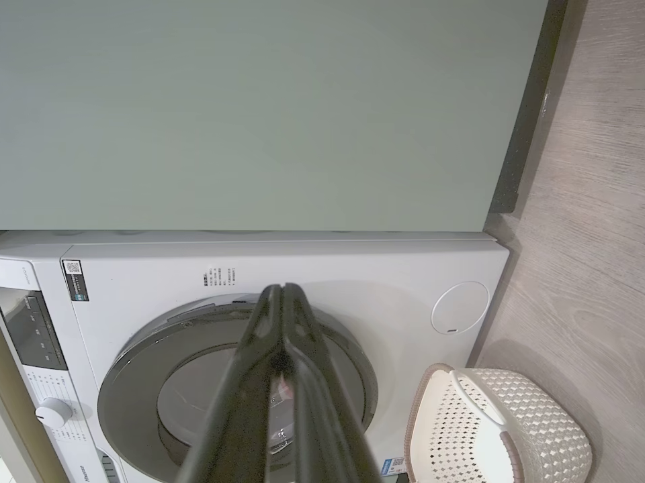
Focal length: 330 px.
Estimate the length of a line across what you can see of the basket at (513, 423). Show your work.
Actual size: about 28.1 cm
Endpoints: (408, 423), (576, 423)
Size in the image = 576 - 408 = 168 px
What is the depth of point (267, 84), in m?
0.419
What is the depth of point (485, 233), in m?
0.602
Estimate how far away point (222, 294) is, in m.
0.529
